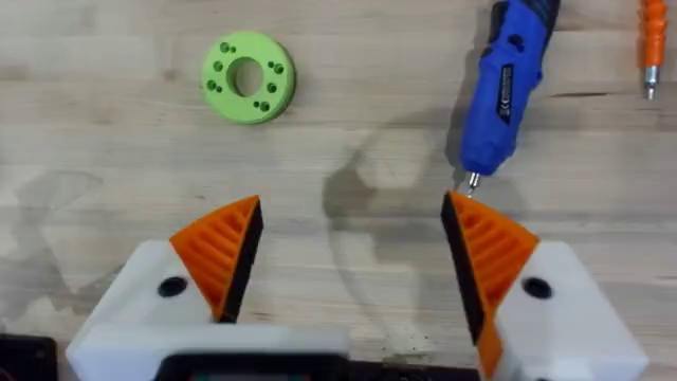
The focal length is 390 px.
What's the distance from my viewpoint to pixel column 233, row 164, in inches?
I'd say 15.9 inches.

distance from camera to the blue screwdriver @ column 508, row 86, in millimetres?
The camera is 326 millimetres from the blue screwdriver @ column 508, row 86.

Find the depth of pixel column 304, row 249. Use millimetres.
About 405 millimetres from the camera.

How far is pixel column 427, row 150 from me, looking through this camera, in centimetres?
Roughly 38.1 centimetres.

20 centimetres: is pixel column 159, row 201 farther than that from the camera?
yes

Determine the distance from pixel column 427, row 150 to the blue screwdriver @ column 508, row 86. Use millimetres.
My estimate is 93 millimetres.

